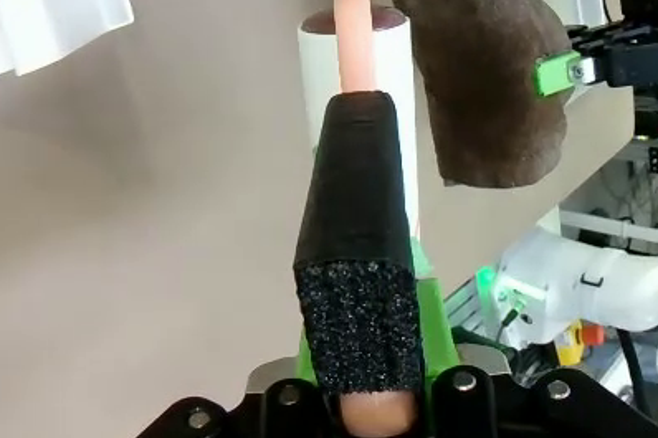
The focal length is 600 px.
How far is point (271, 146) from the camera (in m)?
0.453
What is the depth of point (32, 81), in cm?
32.1
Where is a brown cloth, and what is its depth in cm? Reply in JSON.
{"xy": [485, 25], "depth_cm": 36.3}
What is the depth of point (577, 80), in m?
0.372
